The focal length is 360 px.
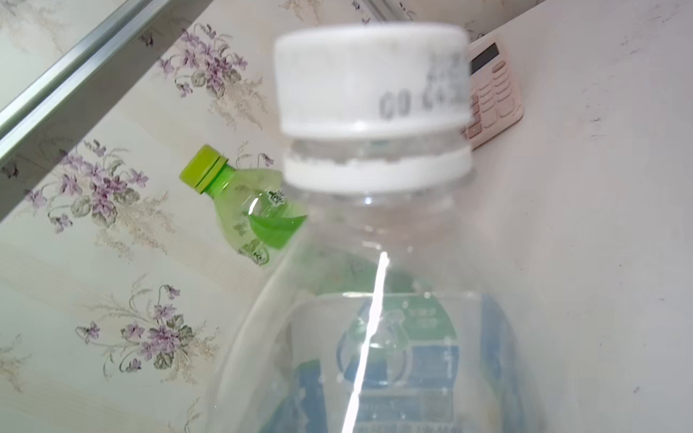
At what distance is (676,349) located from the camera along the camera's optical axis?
0.16 m

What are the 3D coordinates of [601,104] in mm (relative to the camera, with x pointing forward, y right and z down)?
(289, 229, -94)

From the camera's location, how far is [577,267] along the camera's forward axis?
0.23 metres

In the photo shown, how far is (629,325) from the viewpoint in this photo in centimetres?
18.1

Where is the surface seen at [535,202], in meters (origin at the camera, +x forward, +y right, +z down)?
(0.288, 0.164, -0.011)

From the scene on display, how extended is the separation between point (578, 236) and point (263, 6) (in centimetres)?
62.3

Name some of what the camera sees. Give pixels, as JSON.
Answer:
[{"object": "clear bottle", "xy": [396, 370]}]

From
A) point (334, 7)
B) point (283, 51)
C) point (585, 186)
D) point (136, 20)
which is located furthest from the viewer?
point (334, 7)

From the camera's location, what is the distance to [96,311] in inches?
20.23

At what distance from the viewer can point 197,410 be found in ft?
1.79

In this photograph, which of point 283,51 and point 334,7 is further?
point 334,7

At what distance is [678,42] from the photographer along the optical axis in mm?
259

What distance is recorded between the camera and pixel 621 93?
0.28 meters

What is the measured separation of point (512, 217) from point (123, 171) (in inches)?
20.26

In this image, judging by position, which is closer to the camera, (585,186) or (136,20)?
(585,186)

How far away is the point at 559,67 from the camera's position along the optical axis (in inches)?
14.54

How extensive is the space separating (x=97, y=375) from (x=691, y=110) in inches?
26.36

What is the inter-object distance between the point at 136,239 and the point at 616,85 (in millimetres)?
599
